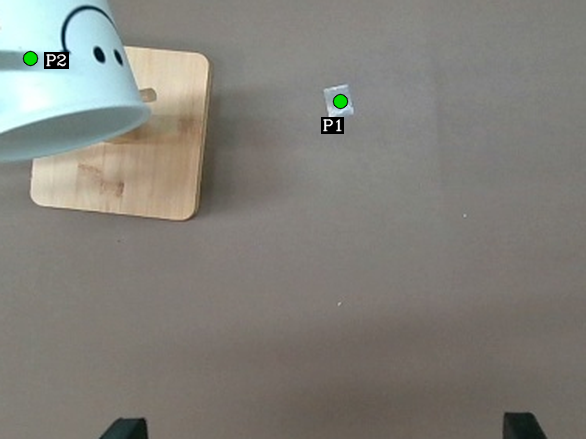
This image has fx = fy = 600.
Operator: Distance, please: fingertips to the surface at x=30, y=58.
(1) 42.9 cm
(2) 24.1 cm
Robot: (2)
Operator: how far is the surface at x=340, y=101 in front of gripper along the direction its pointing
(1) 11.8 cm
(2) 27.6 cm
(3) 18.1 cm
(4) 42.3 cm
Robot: (4)
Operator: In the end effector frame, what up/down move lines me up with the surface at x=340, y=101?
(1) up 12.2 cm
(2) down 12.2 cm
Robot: (1)
